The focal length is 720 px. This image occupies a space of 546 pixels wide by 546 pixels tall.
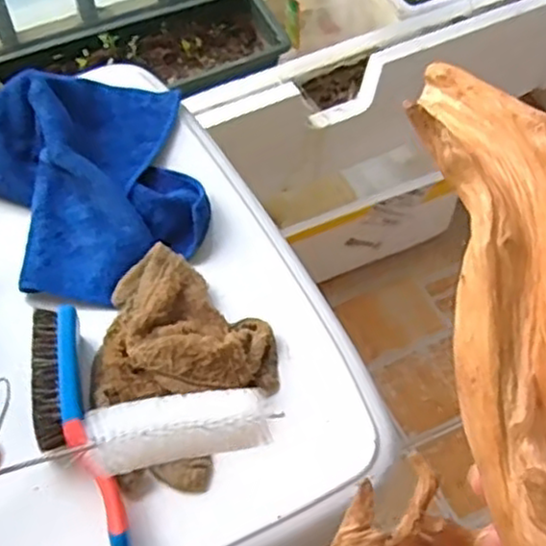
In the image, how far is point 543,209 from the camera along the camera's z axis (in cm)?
22.1

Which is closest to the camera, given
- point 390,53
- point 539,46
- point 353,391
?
point 353,391

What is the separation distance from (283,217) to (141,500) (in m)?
0.65

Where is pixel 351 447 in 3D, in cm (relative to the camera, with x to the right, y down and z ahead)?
(4.6, 10.2, 41.6)

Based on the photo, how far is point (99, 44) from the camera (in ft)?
3.23

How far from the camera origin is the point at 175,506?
0.40m

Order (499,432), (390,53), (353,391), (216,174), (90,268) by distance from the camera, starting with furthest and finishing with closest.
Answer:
(390,53) > (216,174) > (90,268) > (353,391) > (499,432)

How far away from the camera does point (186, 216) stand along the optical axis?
494mm

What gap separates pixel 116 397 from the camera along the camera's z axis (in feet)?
1.36

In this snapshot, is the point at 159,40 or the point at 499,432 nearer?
the point at 499,432

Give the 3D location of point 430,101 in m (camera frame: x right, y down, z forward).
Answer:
(0.056, -0.061, 0.260)

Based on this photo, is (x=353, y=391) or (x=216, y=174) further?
(x=216, y=174)

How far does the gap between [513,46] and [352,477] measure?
2.480 ft

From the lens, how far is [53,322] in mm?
431

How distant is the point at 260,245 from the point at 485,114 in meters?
0.27

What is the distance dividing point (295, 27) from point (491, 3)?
0.26 metres

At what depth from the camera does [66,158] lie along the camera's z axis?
495mm

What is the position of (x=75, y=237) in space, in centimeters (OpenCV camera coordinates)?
(-13.5, -2.4, 48.9)

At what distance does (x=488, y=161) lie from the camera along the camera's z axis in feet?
0.78

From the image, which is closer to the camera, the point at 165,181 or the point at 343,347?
the point at 343,347

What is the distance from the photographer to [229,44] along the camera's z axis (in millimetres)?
1035

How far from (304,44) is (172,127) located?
1.749ft

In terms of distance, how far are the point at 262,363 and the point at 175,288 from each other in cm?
7.2
